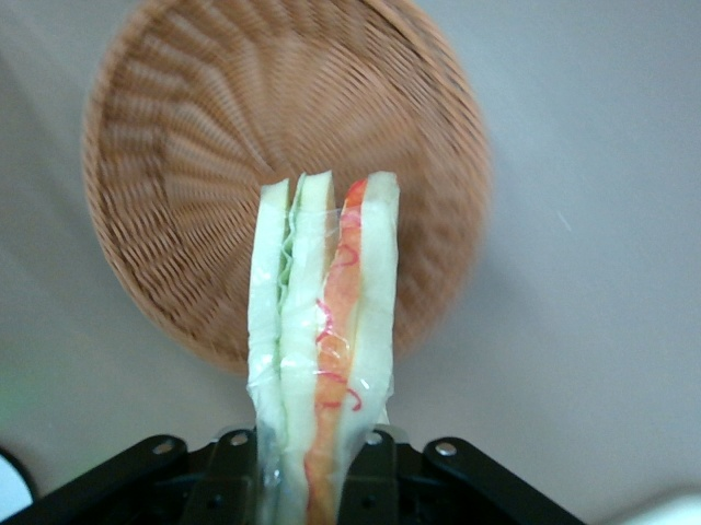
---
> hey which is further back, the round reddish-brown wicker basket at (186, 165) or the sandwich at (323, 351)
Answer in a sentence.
The round reddish-brown wicker basket is further.
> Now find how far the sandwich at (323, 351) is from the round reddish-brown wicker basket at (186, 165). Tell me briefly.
Approximately 27.5 centimeters.
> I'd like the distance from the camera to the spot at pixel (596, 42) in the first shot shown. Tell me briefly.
About 27.6 centimeters from the camera.
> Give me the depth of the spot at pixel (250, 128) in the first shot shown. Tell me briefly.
Around 32.7 centimeters.
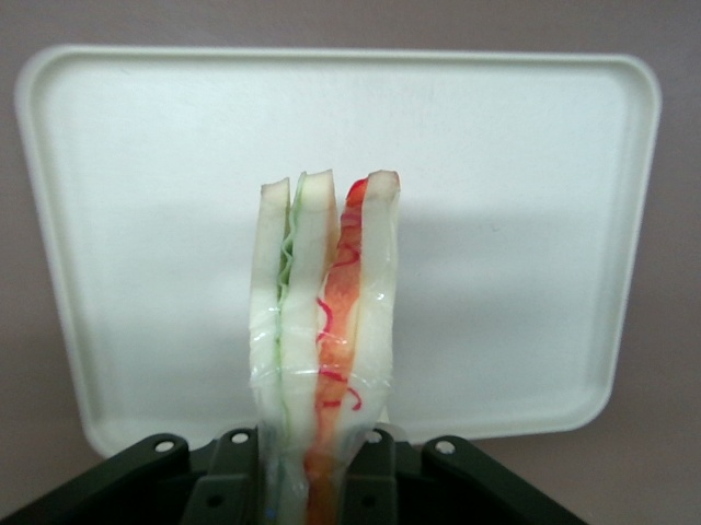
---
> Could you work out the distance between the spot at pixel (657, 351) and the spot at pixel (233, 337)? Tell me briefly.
Looks like 32.3 centimeters.
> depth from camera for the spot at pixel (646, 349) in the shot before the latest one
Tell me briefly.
32.3 centimeters, roughly.
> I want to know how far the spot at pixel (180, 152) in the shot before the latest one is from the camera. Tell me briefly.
Approximately 34.0 centimeters.
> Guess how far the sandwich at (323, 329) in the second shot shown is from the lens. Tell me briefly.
11.5 centimeters or so.
